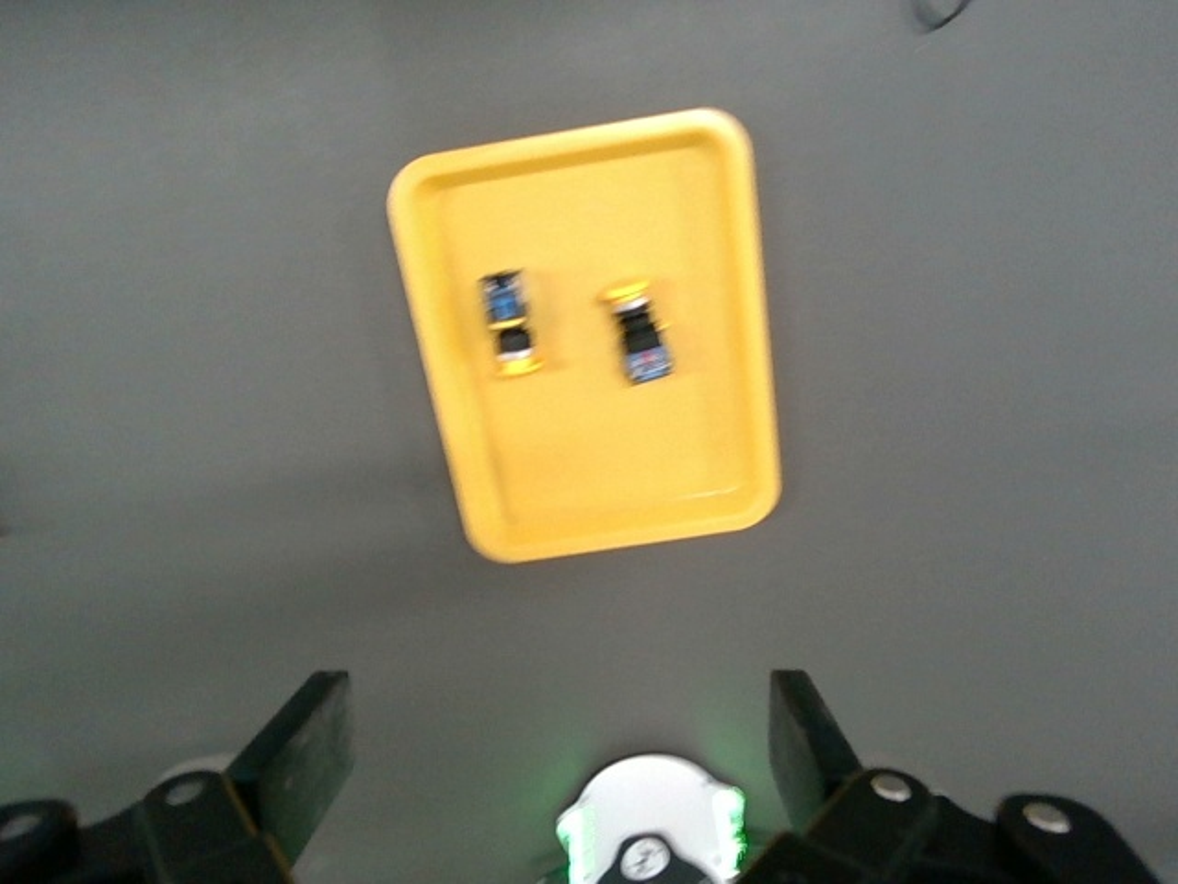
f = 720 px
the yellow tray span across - 0.270 m
